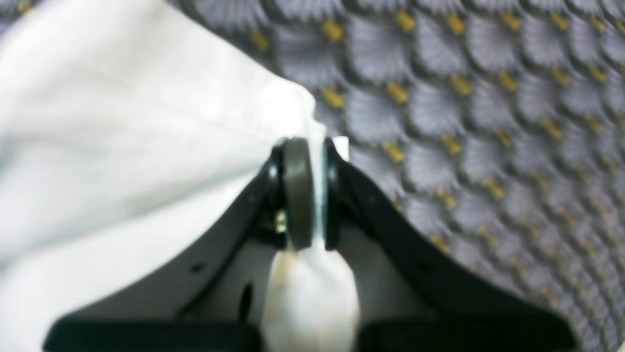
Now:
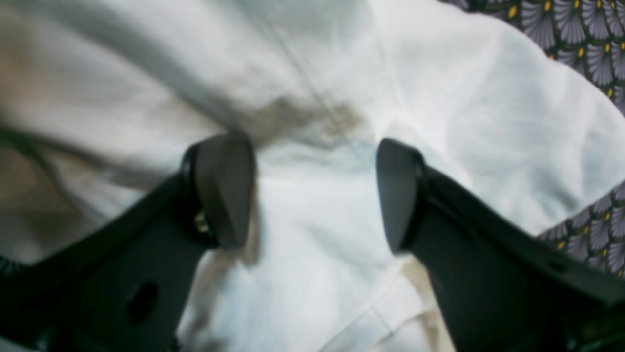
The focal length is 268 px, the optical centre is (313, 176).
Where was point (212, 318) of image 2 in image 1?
out of view
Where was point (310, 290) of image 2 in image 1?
out of view
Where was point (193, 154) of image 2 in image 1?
on the gripper
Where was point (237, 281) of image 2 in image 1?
out of view
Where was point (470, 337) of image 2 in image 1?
on the gripper
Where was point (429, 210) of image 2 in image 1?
on the gripper
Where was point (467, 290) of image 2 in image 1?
on the gripper
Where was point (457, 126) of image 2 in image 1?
out of view
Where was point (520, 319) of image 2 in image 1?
on the gripper
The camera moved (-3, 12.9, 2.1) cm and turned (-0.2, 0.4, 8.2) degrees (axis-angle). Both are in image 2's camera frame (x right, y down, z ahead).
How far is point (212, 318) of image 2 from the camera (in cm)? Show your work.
Match in image 1: out of view, so can't triangulate
Depth: about 11.2 cm
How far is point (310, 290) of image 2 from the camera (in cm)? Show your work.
Match in image 1: out of view, so can't triangulate
Depth: about 11.6 cm
